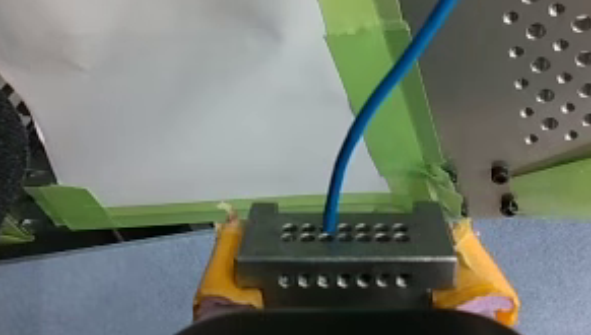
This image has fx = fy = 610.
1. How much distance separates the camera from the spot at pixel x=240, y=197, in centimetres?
Approx. 45 centimetres
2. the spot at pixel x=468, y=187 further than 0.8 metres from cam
Nope
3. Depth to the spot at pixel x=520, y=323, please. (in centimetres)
Approx. 48 centimetres
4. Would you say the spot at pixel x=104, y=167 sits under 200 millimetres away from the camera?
Nope
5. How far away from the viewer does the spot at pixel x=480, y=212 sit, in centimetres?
Approx. 39 centimetres
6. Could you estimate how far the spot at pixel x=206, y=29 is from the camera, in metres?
Approx. 0.34 metres
